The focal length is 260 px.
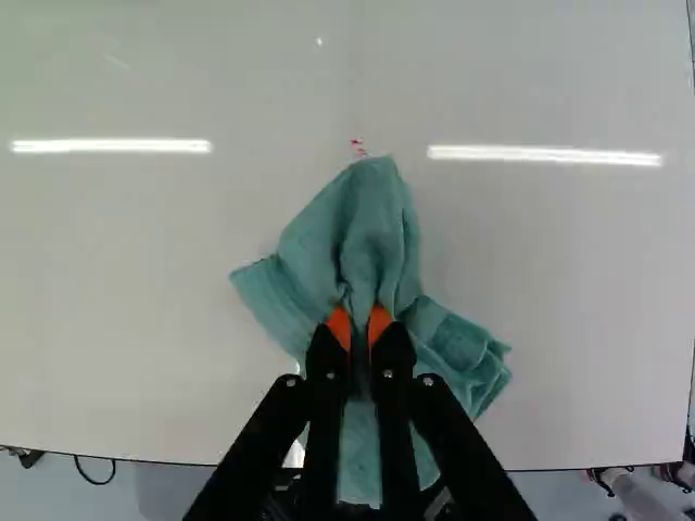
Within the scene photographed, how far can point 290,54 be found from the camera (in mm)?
201

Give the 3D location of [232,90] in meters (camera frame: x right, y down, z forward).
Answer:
(-0.098, -0.141, 0.201)

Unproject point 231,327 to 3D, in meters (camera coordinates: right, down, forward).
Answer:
(-0.099, 0.045, 0.204)

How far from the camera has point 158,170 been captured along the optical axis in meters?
0.198

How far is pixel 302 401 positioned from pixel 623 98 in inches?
12.68

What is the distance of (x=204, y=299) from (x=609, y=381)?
0.331 m

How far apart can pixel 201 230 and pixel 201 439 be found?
0.167m

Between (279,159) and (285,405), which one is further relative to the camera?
(279,159)

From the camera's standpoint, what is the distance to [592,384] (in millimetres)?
205

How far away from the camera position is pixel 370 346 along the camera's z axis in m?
0.134

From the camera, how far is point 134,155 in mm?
196

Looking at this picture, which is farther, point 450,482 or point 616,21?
point 616,21

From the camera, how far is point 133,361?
19.9 cm

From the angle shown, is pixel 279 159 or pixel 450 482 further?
pixel 279 159

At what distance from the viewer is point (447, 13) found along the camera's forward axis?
0.658ft

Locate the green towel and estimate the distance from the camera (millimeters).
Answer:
(374, 228), 159 millimeters

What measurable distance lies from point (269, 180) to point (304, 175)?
0.091ft

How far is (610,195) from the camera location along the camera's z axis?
202 millimetres
